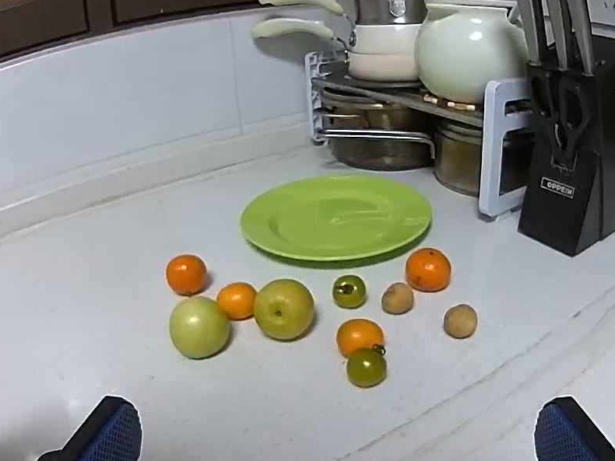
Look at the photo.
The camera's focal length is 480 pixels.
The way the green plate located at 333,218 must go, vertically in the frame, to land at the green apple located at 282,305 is down.
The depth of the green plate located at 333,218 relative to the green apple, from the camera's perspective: farther.
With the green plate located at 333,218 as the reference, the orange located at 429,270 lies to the right in the picture.
